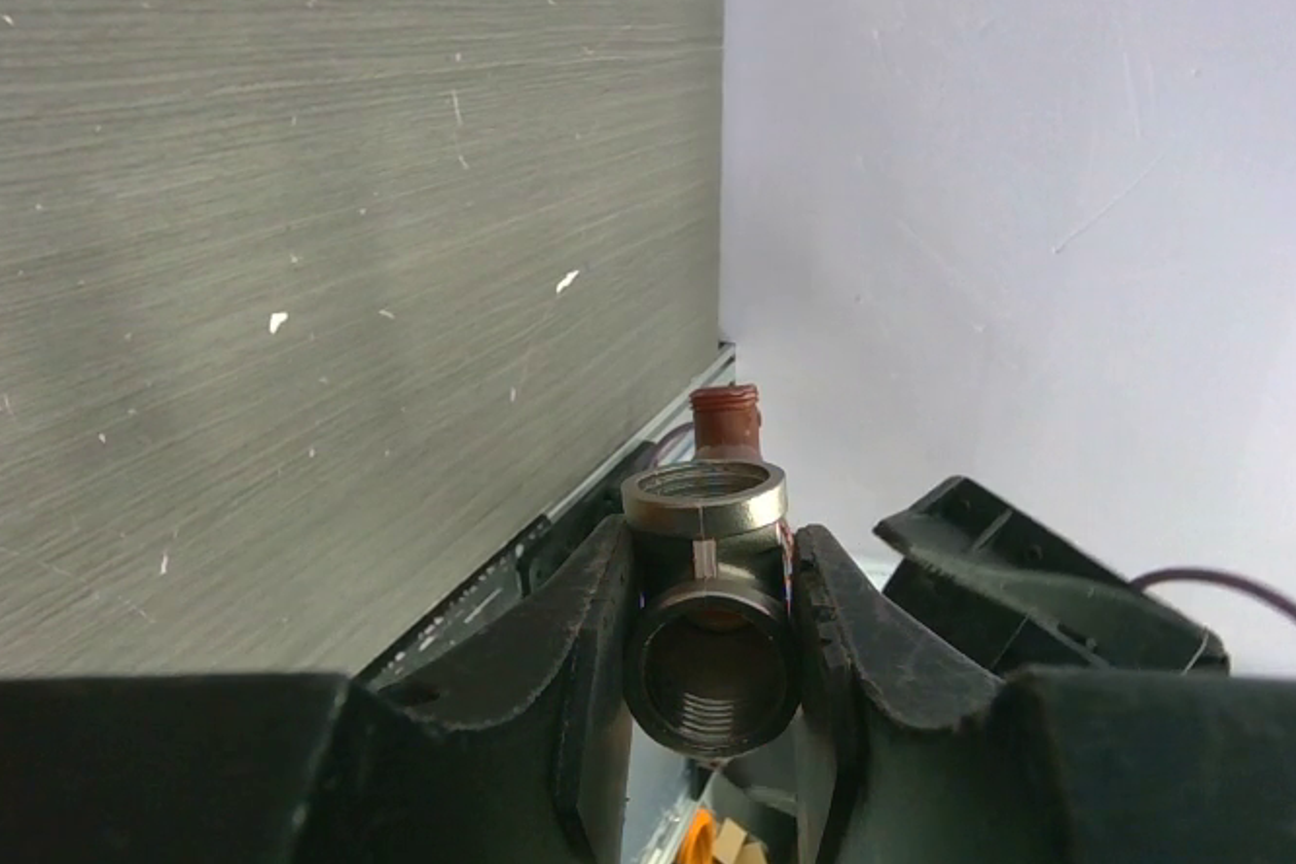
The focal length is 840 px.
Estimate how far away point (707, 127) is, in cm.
73.1
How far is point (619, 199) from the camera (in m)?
0.608
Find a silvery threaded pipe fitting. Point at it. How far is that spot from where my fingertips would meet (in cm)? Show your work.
Where the fingertips would meet: pixel (705, 542), depth ≈ 14.9 cm
Silvery threaded pipe fitting: pixel (711, 689), depth ≈ 12.3 cm
Forward = object depth − fingertip depth = 12.3 − 14.9 = -2.6 cm
Right of the fingertips ≈ 0.1 cm
Down from the fingertips ≈ 1.9 cm
Total distance = √(forward² + right² + down²) = √((-2.6)² + 0.1² + 1.9²) = 3.2 cm
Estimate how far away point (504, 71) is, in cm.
45.9
